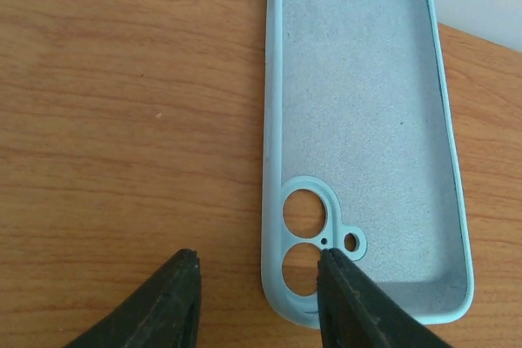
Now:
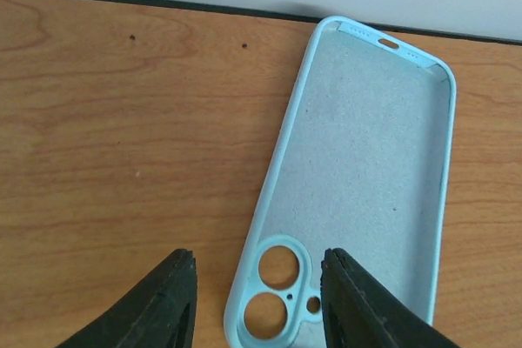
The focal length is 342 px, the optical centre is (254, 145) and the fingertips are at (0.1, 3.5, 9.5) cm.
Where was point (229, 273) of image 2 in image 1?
[257, 226]
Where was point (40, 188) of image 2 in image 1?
[39, 107]
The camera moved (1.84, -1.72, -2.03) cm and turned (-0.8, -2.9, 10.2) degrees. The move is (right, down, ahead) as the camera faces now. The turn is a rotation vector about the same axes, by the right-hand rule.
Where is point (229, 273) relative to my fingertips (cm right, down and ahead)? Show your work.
In image 1: (257, 226)
Lens distortion: small
With the camera's turn undone = (257, 226) rotated by (0.8, 2.9, -10.2) degrees = (288, 218)
Shift in x = 288 − 229 = 59 px
Pixels from centre = 288 − 254 = 34 px
Depth = (focal length × move right − pixels from centre × move ahead) / shift = (342 × 1.84 − 34 × (-2.03)) / 59 = (629.28 − (-69.02)) / 59 = 698.3 / 59 = 11.8 cm
Right of the camera = (x − centre x) × depth / focal length = (229 − 254) × 11.8 / 342 = -0.9 cm
Down from the camera = (y − centre y) × depth / focal length = (273 − 145) × 11.8 / 342 = 4.4 cm
From the fingertips = (right, down, depth) − fingertips = (-0.9, 4.4, 11.8) − (0.1, 3.5, 9.5) = (-1.0, 0.9, 2.3) cm
Between the fingers? no
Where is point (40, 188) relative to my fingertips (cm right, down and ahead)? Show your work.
In image 1: (39, 107)
Lens distortion: small
With the camera's turn undone = (39, 107) rotated by (0.8, 2.9, -10.2) degrees = (59, 139)
Shift in y = 139 − 188 = -49 px
Pixels from centre = 139 − 145 = -6 px
Depth = (focal length × move down − pixels from centre × move ahead) / shift = (342 × (-1.72) − (-6) × (-2.03)) / (-49) = (-588.24 − 12.18) / (-49) = -600.42 / (-49) = 12.3 cm
Right of the camera ≈ -7.9 cm
Down from the camera ≈ 1.6 cm
From the fingertips = (right, down, depth) − fingertips = (-7.9, 1.6, 12.3) − (0.1, 3.5, 9.5) = (-8.0, -1.9, 2.8) cm
Between the fingers? no
